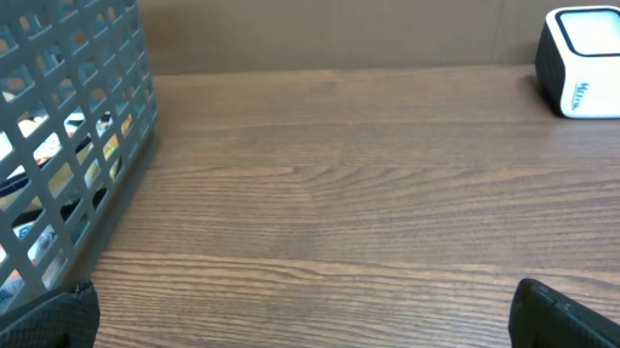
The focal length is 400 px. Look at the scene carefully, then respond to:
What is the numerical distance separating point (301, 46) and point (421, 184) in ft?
1.117

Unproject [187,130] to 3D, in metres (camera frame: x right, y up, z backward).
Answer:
(-0.156, 0.056, -0.494)

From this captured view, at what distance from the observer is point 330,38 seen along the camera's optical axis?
0.601 metres

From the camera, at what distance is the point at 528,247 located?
1.009ft

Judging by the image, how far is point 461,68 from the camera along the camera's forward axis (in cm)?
58.0

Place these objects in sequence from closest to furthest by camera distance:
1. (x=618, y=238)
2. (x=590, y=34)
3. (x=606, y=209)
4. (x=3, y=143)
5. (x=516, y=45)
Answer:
(x=3, y=143), (x=618, y=238), (x=606, y=209), (x=590, y=34), (x=516, y=45)

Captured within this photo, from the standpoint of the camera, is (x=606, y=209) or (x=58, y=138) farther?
(x=606, y=209)

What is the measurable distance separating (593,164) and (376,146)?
8.11 inches

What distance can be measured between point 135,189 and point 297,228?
182 mm

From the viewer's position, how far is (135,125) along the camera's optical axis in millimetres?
374

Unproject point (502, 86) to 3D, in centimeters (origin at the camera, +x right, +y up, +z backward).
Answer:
(25.5, 11.6, -52.4)

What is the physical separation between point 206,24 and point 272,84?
154 millimetres

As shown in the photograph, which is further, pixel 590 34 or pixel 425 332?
pixel 590 34

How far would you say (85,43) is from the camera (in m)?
0.282

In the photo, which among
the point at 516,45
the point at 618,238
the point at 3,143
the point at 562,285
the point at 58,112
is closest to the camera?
the point at 3,143

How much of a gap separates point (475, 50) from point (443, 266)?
402mm

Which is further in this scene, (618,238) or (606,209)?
(606,209)

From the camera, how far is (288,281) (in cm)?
29.9

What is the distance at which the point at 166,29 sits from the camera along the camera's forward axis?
0.633 m

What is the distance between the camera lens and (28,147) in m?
0.223

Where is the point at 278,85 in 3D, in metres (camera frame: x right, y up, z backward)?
(-0.047, 0.132, -0.581)

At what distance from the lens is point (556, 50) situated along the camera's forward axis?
44.6 cm

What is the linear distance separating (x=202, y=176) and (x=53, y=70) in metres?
0.191
